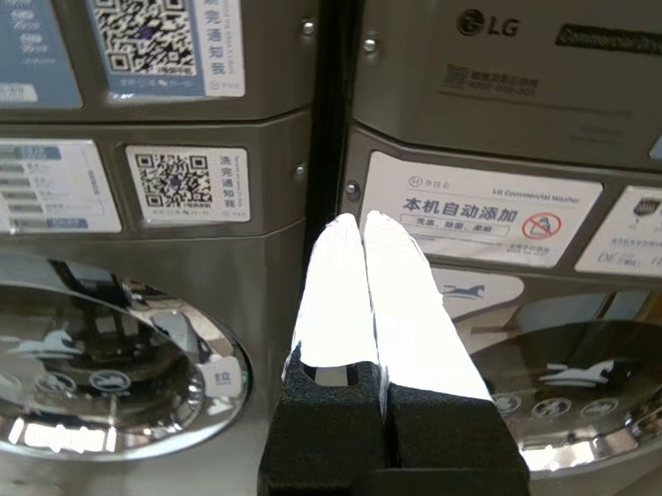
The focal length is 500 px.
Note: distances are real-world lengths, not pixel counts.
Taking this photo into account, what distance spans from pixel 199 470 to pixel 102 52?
0.86m

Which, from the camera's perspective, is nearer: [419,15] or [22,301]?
[419,15]

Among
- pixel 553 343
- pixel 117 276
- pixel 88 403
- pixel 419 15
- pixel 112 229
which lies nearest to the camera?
pixel 419 15

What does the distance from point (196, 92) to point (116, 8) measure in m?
0.08

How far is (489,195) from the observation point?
433 mm

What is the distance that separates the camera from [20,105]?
37.1 centimetres

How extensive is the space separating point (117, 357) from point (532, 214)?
55.5cm

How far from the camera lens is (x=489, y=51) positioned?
0.34 m

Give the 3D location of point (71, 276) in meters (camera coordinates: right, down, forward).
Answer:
(-0.284, 0.031, 0.539)

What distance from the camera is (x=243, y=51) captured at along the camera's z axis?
36.0 cm

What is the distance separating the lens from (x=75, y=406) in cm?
76.3

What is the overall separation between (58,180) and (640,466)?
1090mm

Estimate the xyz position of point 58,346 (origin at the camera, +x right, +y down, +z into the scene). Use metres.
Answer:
(-0.361, 0.131, 0.651)

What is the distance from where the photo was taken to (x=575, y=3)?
0.32 m

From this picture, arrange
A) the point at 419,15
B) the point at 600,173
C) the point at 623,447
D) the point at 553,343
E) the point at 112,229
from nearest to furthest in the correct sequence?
the point at 419,15
the point at 600,173
the point at 112,229
the point at 553,343
the point at 623,447

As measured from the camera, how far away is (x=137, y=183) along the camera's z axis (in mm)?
442

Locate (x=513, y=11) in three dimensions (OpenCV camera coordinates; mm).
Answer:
(116, -150, 320)

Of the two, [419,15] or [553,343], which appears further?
[553,343]

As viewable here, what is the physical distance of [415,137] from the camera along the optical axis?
1.296ft

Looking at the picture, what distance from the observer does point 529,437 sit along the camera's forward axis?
0.83m

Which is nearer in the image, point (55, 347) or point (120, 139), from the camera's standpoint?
point (120, 139)

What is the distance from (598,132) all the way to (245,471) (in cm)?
91.0

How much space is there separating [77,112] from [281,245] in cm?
23.4
